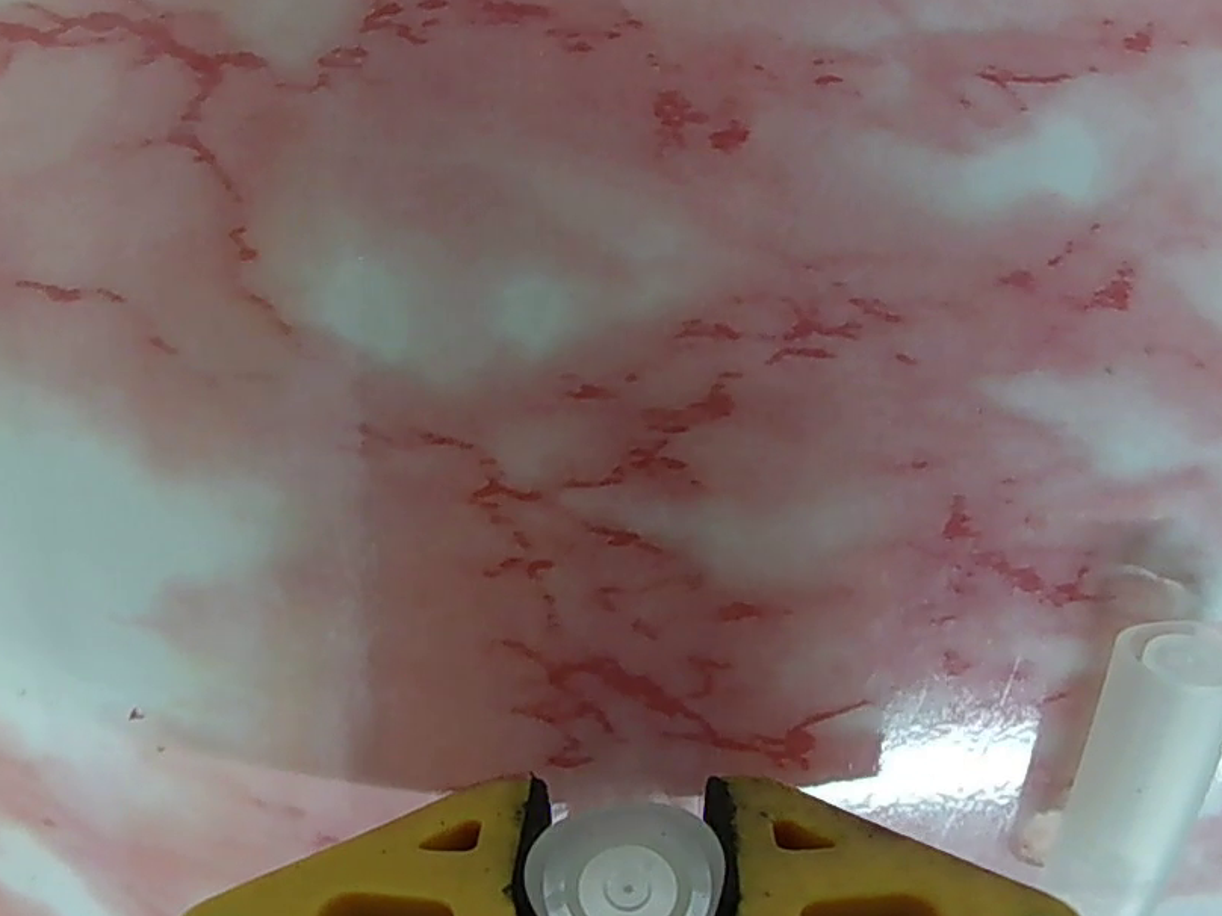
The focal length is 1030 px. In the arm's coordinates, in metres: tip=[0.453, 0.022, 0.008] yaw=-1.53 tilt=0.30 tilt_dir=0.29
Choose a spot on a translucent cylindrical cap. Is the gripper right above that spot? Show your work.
Translucent cylindrical cap: at (625, 883)
Going straight down, the gripper lands at: (570, 789)
Gap right in the image ~ 0.006 m
Gap up in the image ~ 0.008 m, after correcting for the viewing angle (in raw pixels, the point is below the landing spot)
Image right, in the arm's axes = (cos(yaw), sin(yaw)) = (cos(-1.53), sin(-1.53)) = (0.041, -0.999)
Image up, in the arm's axes = (-sin(yaw), cos(yaw)) = (0.999, 0.041)
Move = gap right * image right + gap up * image up = 0.006 * (0.041, -0.999) + 0.008 * (0.999, 0.041) = (0.008, -0.006) m
New position = tip + move = (0.453, 0.022) + (0.008, -0.006) = (0.461, 0.016) m
Distance to move = sqrt(0.008**2 + (-0.006)**2) = 0.010 m
Lined up (within 0.02 m)? 0.010 < 0.02, so yes
